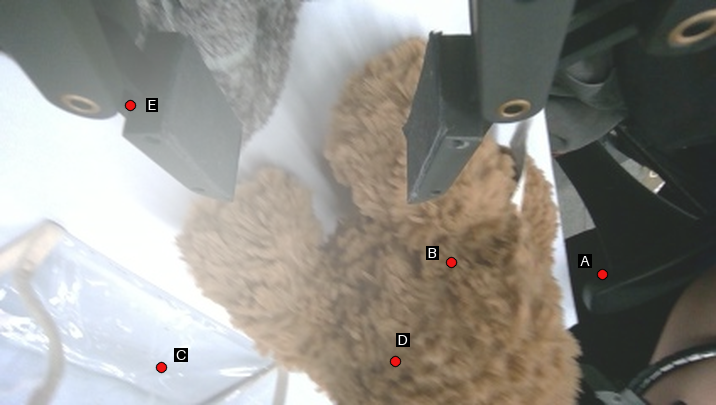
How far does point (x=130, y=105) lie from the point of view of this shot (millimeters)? Approx. 72 mm
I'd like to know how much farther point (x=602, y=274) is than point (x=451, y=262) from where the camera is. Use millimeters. Approx. 278 mm
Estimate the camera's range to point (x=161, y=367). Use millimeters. Approx. 317 mm
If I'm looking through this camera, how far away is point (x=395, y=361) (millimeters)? Approx. 147 mm
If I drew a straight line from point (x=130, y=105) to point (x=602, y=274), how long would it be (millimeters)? Approx. 502 mm
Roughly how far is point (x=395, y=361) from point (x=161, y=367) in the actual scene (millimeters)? Approx. 264 mm
